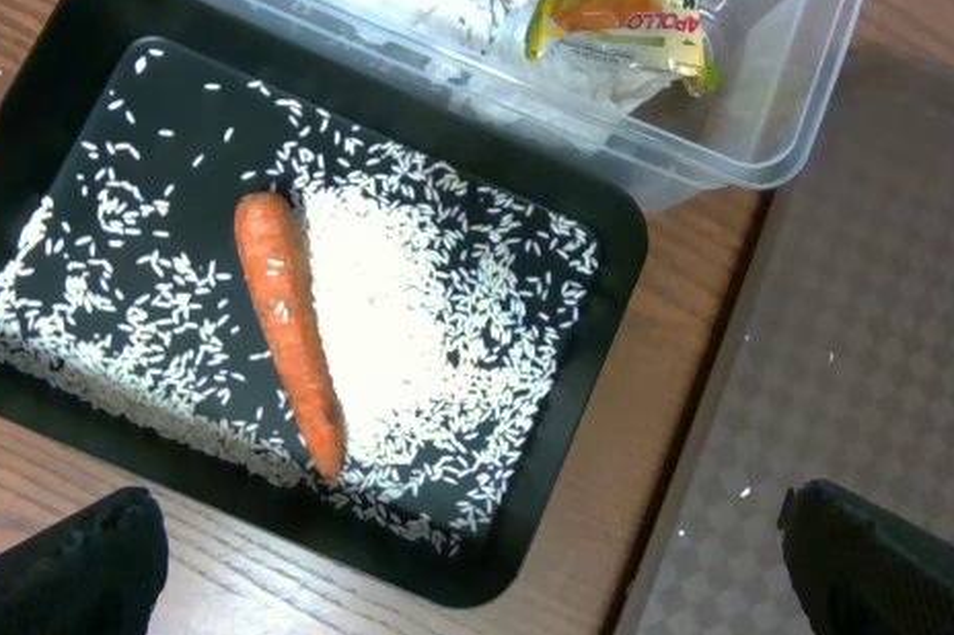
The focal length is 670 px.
To aim straight at the black tray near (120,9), how far up or down in the gripper's frame should the gripper travel in centimetres? Positive means up.
5.2
How far ahead of your fingertips is the carrot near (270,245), counting only the way the gripper faces in centimetres?
19.3
Check whether the end effector's approach axis comes within 5 centimetres of the carrot. Write 1 for yes and 0 for no.
0
How far in the gripper's pointing direction does the black tray lie beyond the fingertips in centimetres?
25.3
Does the black tray appear on the left or right relative to the tool tip?
left
